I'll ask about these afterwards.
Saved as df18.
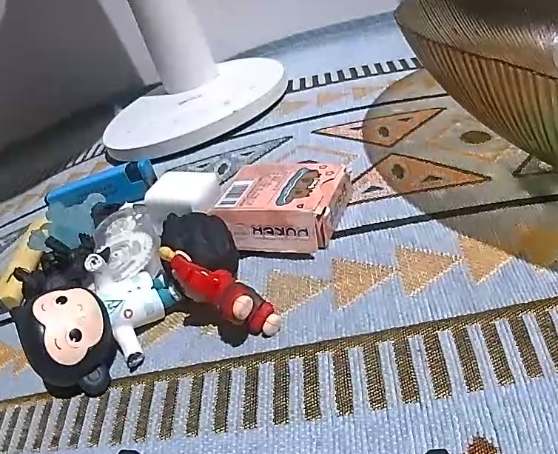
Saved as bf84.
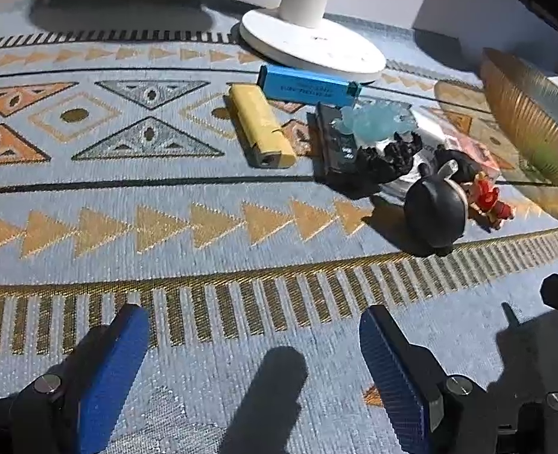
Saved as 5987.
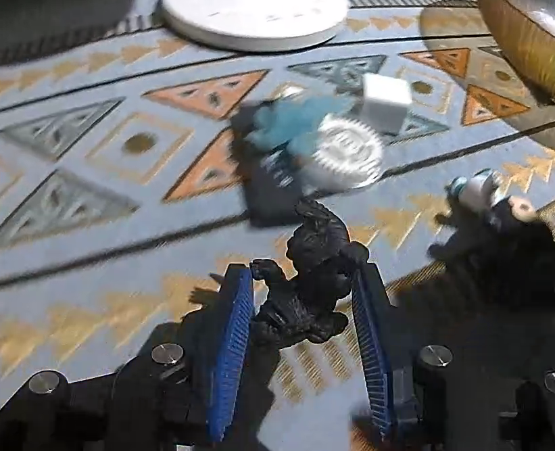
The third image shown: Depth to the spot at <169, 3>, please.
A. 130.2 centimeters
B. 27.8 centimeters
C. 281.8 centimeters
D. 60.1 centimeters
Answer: B
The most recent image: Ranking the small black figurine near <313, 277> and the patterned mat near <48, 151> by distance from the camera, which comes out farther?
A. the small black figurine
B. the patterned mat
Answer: B
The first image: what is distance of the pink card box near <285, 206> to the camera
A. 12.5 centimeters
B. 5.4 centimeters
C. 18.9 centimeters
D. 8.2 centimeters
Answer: C
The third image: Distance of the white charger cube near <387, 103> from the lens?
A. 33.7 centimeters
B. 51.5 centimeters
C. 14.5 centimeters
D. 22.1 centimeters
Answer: D
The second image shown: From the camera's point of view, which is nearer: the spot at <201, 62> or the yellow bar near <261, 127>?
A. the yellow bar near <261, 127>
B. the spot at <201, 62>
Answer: A
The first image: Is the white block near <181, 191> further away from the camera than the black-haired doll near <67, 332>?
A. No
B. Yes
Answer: B
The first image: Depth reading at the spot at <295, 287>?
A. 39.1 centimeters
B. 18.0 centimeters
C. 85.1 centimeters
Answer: B
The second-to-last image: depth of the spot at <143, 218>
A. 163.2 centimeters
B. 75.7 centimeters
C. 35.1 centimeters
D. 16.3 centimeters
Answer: D
